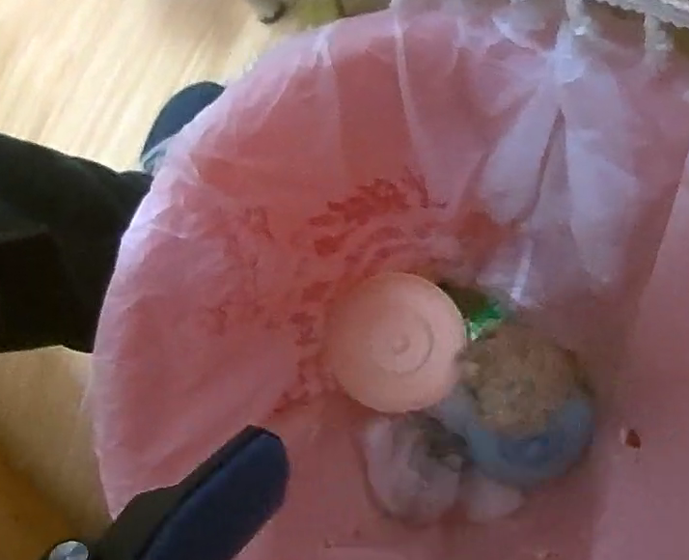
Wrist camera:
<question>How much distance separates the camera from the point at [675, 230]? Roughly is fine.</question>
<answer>Maybe 22 cm.</answer>
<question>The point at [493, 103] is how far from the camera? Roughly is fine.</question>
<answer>Estimated at 24 cm.</answer>
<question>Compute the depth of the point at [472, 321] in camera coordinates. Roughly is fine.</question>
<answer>Approximately 40 cm.</answer>
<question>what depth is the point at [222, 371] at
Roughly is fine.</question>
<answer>The camera is 29 cm from the point at [222, 371].</answer>
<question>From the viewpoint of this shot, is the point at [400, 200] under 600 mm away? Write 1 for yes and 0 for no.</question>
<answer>1</answer>
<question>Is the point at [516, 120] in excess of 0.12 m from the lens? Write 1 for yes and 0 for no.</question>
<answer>1</answer>
